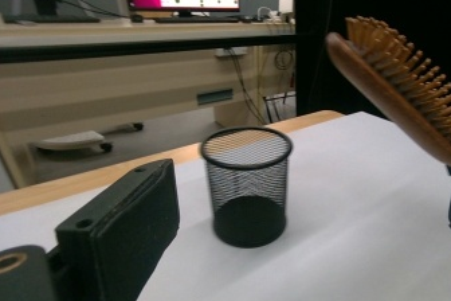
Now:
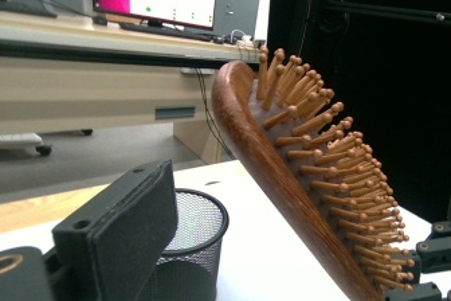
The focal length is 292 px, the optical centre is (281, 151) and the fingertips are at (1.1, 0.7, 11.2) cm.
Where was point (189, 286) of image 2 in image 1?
[259, 214]
